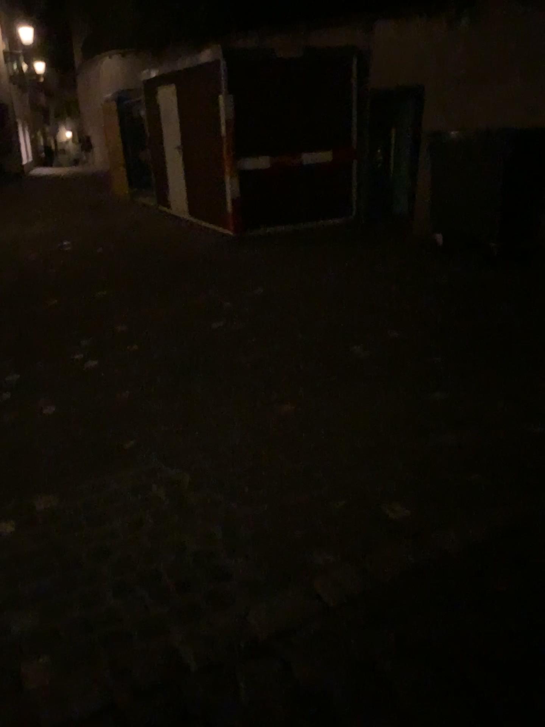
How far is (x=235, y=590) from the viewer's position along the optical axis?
209 cm

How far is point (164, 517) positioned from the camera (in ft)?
8.27

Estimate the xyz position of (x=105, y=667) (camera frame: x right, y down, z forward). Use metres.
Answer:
(-0.49, 0.92, 1.80)

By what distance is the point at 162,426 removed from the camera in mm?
3336

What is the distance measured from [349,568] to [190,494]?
0.82 m

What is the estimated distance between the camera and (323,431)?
317 cm

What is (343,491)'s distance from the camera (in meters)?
2.65

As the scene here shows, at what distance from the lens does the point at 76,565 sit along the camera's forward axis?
2.24 meters

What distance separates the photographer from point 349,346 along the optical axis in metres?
4.37

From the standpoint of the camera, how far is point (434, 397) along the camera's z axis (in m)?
3.48

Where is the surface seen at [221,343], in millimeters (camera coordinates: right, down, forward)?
(-379, -90, 4633)

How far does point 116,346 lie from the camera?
4758 mm

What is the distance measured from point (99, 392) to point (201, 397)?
699mm

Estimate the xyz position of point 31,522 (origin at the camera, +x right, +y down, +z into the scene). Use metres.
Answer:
(-0.98, 0.68, 2.50)

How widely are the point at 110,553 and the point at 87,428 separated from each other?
1183 millimetres
